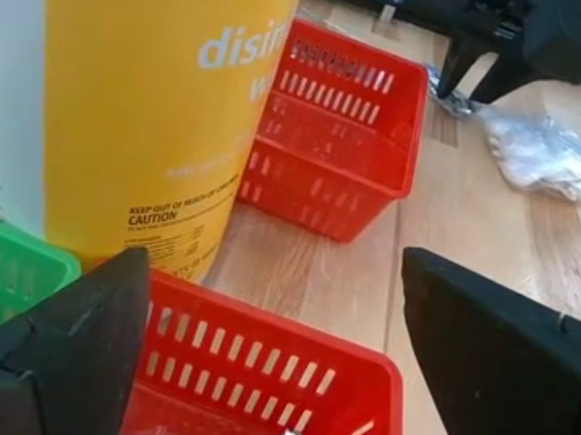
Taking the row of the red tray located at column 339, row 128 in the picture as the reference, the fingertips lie below it.
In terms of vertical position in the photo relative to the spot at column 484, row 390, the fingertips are further up.
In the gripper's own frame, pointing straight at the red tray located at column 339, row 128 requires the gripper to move down.
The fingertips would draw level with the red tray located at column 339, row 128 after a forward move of 28.5 centimeters.
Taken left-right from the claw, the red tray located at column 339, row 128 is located 6.5 centimeters right.
